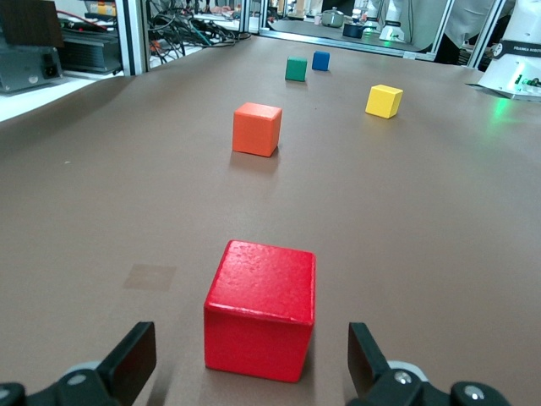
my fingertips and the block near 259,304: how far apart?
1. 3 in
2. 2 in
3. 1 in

3.

